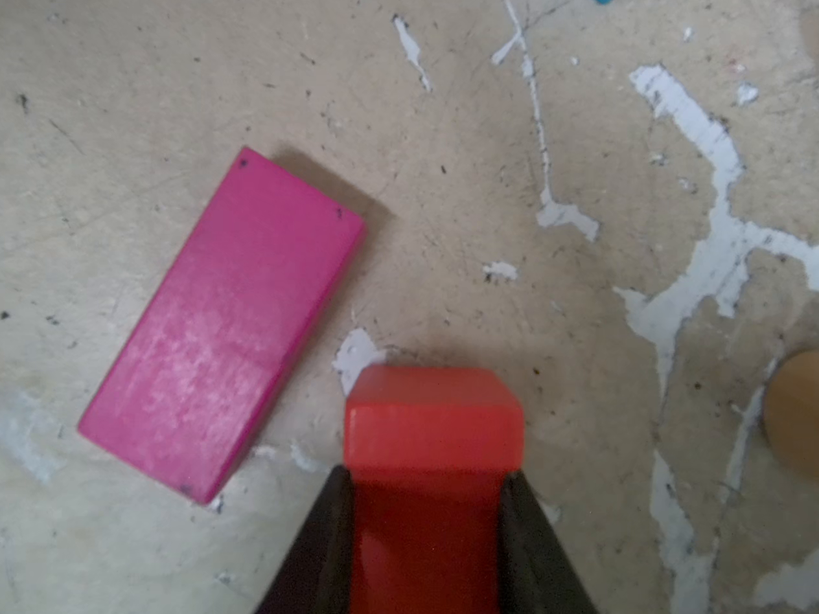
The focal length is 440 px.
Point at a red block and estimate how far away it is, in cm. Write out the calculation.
Position in the image: (422, 574)
Opposite edges: (354, 500), (497, 500)
Apparent size = 497 - 354 = 143 px
Actual size ≈ 2.6 cm
Distance = focal length * actual size / apparent size = 440 * 2.6 / 143 = 8.0 cm
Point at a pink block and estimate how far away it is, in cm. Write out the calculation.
Position in the image: (184, 396)
Opposite edges: (158, 288), (291, 366)
Apparent size = sqrt((291 - 158)^2 + (366 - 288)^2) = 154 px
Actual size ≈ 3.0 cm
Distance = focal length * actual size / apparent size = 440 * 3.0 / 154 = 8.6 cm
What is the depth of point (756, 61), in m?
0.113
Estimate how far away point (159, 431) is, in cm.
8.4
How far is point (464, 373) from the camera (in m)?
0.099
